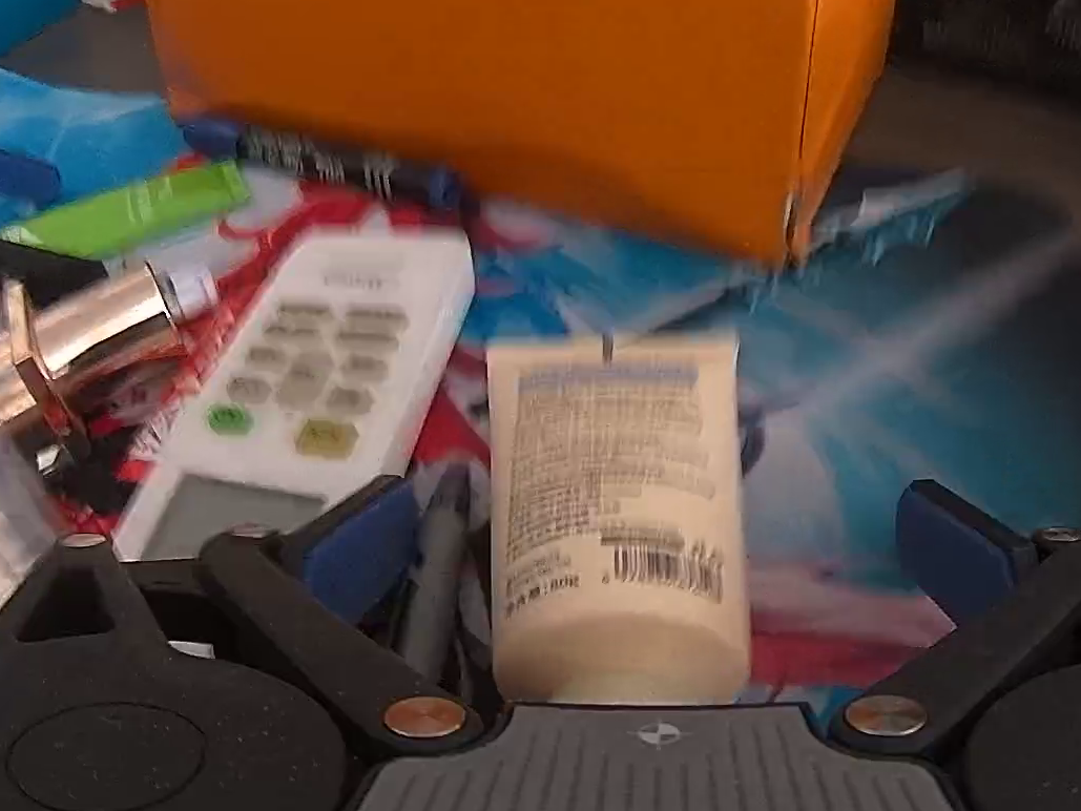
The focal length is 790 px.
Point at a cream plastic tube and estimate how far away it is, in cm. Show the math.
Pixel: (615, 498)
Endpoints: (491, 524), (743, 519)
Size in pixels = sqrt((743 - 491)**2 + (524 - 519)**2) = 252 px
True size ~ 4.5 cm
Distance from the camera = focal length * true size / size in pixels = 790 * 4.5 / 252 = 14.1 cm
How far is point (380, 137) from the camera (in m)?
0.258
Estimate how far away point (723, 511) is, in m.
0.135
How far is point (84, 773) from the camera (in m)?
0.040
